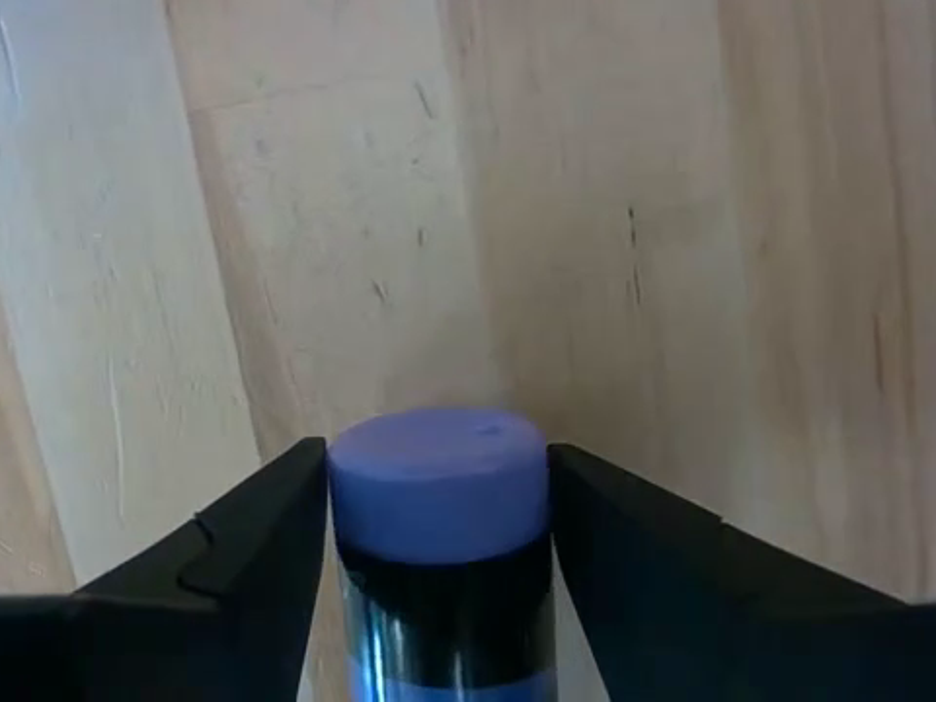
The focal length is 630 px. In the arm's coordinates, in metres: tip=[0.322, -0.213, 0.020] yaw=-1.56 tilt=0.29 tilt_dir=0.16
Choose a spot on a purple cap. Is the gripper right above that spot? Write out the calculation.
Purple cap: at (435, 478)
Where the gripper would land: (438, 466)
Offset right in the image ≈ -0.001 m
Offset up in the image ≈ 0.004 m
Image right, in the arm's axes = (cos(yaw), sin(yaw)) = (cos(-1.56), sin(-1.56)) = (0.011, -1.000)
Image up, in the arm's axes = (-sin(yaw), cos(yaw)) = (1.000, 0.011)
Move = offset right × image right + offset up × image up = -0.001 × (0.011, -1.000) + 0.004 × (1.000, 0.011) = (0.004, 0.001) m
Target = tip + move = (0.322, -0.213) + (0.004, 0.001) = (0.326, -0.212) m
Length of the move = √(0.004² + 0.001²) = 0.004 m
Lined up (within 0.02 m)? 0.004 < 0.02, so yes
